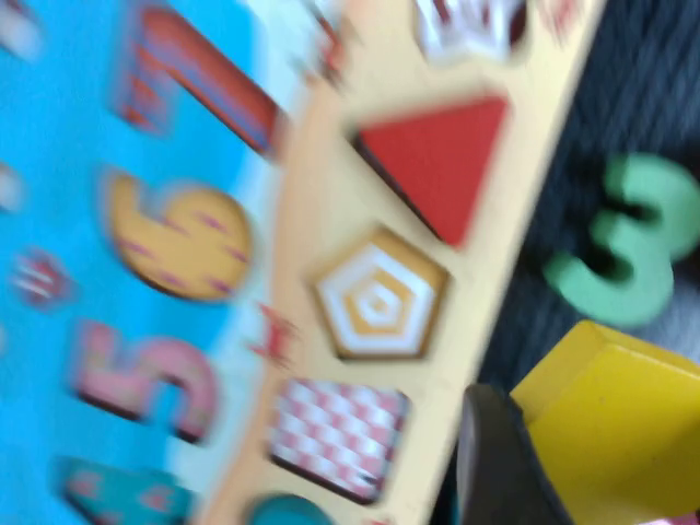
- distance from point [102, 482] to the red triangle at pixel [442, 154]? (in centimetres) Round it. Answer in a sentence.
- The estimated distance from the red triangle at pixel [442, 154] to point [102, 482] is 12 centimetres.
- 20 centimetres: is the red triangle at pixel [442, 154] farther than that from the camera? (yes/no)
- no
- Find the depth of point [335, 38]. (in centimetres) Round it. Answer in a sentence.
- The distance between the camera and point [335, 38] comes out to 15 centimetres.
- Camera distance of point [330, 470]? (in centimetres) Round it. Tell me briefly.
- The z-distance from the camera to point [330, 470] is 17 centimetres.
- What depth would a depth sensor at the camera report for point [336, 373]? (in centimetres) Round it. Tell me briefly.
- Point [336, 373] has a depth from the camera of 17 centimetres.
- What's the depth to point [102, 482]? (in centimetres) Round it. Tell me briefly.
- From the lens, point [102, 482] is about 17 centimetres away.
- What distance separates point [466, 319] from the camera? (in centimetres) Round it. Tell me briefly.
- Measured from the camera, point [466, 319] is 17 centimetres away.
